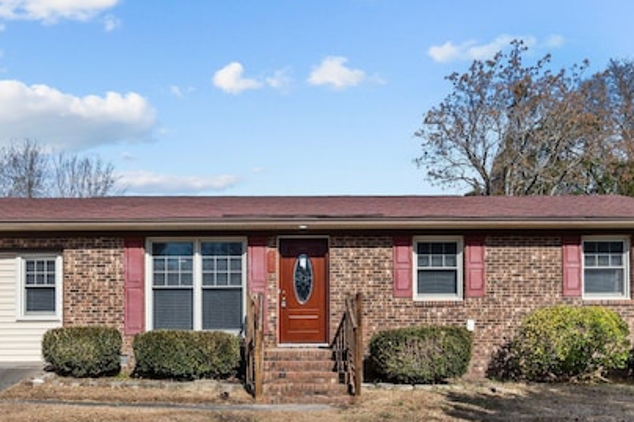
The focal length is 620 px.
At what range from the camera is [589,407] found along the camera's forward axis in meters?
8.61

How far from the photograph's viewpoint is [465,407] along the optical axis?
8588mm

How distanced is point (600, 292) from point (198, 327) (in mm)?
7483

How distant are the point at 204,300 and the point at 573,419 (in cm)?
645

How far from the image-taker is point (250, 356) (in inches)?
392

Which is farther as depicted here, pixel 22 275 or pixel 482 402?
pixel 22 275

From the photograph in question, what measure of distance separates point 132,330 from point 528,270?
24.0 feet

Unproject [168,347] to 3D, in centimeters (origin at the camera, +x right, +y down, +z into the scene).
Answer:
(-242, 223, 1000)

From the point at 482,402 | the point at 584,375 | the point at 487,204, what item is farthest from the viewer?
the point at 487,204

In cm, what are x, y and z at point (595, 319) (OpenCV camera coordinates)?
(468, 183, 1051)

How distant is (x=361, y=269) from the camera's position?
11.4 meters

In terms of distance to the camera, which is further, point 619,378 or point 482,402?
point 619,378

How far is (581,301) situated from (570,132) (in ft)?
58.0

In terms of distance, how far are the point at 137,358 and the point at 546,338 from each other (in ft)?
22.6

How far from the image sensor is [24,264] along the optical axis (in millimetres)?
11298

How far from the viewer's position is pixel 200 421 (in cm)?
759

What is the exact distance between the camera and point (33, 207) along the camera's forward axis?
12443mm

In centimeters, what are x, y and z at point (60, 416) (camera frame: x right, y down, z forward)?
(-326, 261, 769)

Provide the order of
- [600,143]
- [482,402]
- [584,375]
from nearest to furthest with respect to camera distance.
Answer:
[482,402]
[584,375]
[600,143]

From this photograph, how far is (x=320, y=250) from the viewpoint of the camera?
11.5 m

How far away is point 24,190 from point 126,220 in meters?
25.8

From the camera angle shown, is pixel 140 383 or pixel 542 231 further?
pixel 542 231

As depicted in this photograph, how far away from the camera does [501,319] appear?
11401 millimetres
